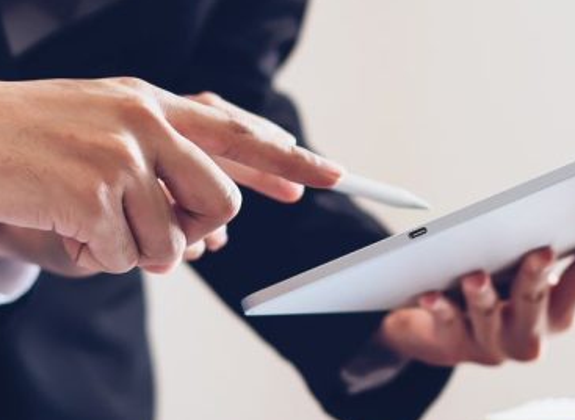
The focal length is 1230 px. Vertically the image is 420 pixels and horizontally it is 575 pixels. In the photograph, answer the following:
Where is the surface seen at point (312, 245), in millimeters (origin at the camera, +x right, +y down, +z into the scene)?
(23, 33, 1153)

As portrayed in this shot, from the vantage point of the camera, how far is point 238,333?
95.7 inches

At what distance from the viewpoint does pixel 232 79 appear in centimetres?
123

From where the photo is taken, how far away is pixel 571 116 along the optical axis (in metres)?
2.15

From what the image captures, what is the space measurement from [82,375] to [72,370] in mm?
11

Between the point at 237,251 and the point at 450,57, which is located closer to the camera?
the point at 237,251

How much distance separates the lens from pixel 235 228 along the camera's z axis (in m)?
1.19

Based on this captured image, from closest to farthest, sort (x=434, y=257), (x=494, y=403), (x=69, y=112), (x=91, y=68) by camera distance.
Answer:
(x=69, y=112)
(x=434, y=257)
(x=91, y=68)
(x=494, y=403)

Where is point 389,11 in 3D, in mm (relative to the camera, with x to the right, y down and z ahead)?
(202, -393, 2441)

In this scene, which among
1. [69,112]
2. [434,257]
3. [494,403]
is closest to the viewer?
[69,112]

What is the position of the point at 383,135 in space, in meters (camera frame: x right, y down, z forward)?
(0.19, -0.15, 2.42)

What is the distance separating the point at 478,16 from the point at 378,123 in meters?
0.29

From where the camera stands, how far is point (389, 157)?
241 centimetres

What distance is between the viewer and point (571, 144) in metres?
2.14

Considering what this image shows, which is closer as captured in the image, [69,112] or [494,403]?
[69,112]

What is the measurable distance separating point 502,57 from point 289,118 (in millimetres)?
1092

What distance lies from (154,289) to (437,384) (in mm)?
1299

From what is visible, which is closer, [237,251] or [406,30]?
[237,251]

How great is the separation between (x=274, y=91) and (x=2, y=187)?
661 mm

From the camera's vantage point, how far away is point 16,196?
2.09 ft

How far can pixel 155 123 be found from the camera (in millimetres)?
621

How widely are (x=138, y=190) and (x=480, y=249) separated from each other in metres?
0.32

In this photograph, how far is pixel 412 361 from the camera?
1093 millimetres
